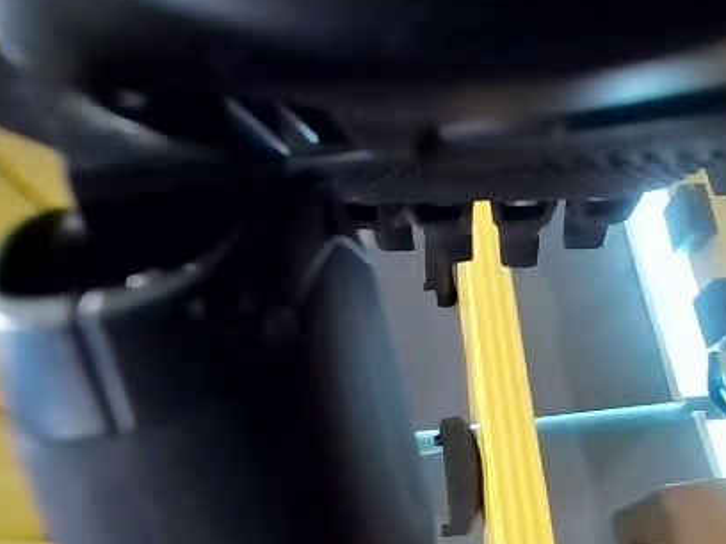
Prompt: How far off is the spot at (415,184) from whoever took this picture? No need to be exact. Spell it out.
Response: seven centimetres

Prompt: Give me the range from the camera to the spot at (250,2). No need to be exact. Spell it out.
Response: five centimetres

Prompt: how far away is the spot at (524,180) from the spot at (394,102)
No need to be exact. Spell it out.
Response: two centimetres

Prompt: How far off is the spot at (524,180) from whoever took this picture? No need to be exact. Spell it out.
Response: seven centimetres

Prompt: depth from camera for the spot at (267,152)
No need to be exact. Spell it out.
Response: six centimetres

Prompt: For this image, determine the depth of the spot at (362,315). No need to be exact. Spell it out.
Response: six centimetres

Prompt: What depth does the camera see the spot at (347,441) at? No need to be exact. Spell it out.
Response: six centimetres

Prompt: Next, the distance between the spot at (250,2) and the spot at (415,184). No need to be exact. Spell it out.
Response: three centimetres

